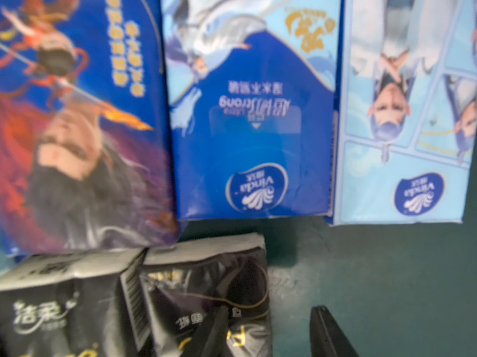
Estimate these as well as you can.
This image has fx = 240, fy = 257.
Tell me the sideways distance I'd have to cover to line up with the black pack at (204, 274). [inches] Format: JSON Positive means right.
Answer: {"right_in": -0.8}
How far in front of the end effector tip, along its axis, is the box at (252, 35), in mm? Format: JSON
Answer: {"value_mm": 17}
